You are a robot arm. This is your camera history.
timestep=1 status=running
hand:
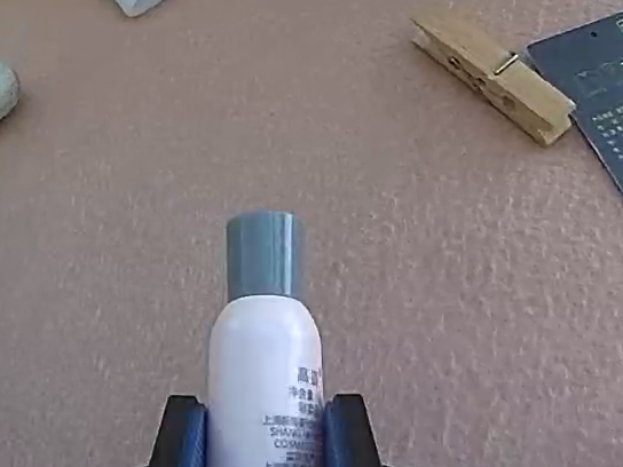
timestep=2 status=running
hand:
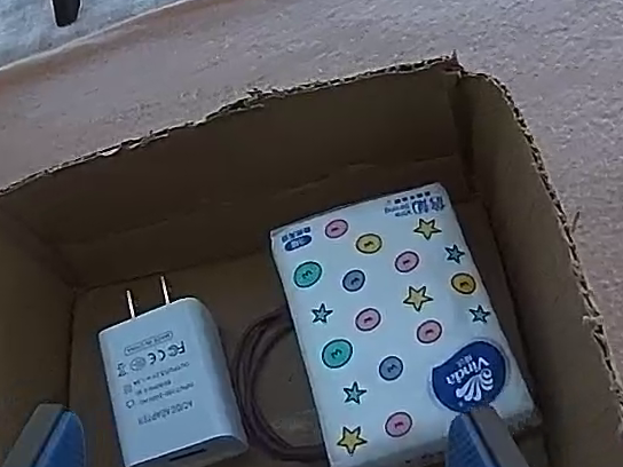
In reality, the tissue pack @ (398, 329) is 5.3 centimeters wide.
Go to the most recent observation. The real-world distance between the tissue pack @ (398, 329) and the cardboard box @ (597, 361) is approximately 5.7 centimeters.
